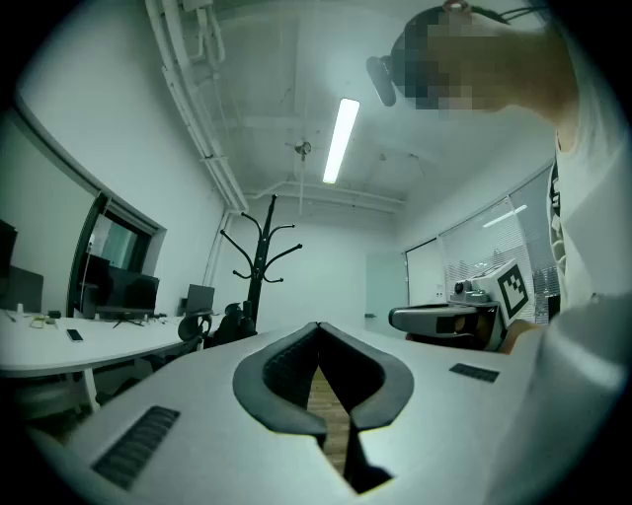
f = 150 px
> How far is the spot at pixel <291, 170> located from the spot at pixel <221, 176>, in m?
Best guess: 1.40 meters.
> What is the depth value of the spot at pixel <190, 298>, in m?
The camera is 1.66 meters from the spot at pixel <190, 298>.
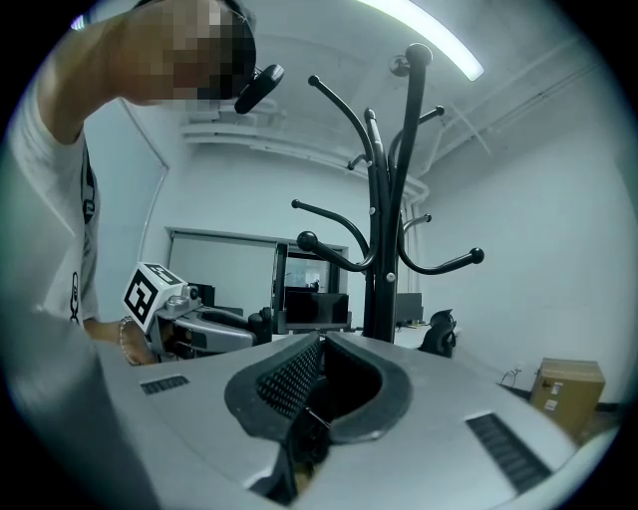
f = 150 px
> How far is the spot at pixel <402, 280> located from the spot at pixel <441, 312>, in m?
Best guess: 1.00 meters.
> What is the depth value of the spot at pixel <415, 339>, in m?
The camera is 1.39 meters from the spot at pixel <415, 339>.
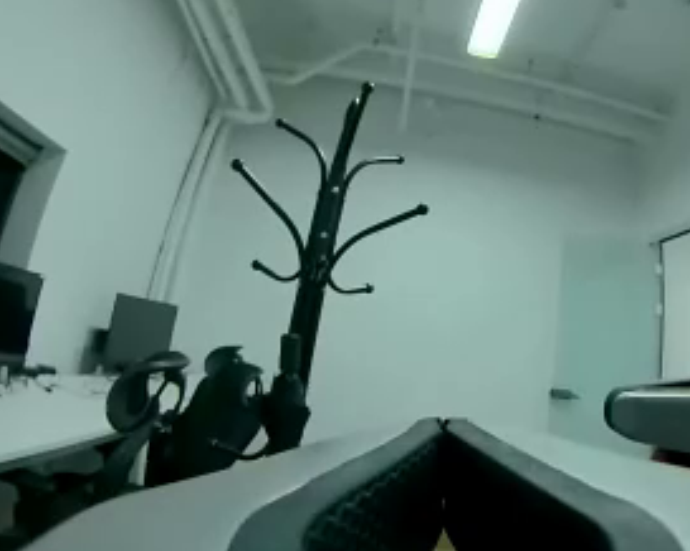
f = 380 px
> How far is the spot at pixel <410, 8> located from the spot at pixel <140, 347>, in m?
Best guess: 3.00 meters.
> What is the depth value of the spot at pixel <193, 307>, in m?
The camera is 2.98 meters from the spot at pixel <193, 307>.
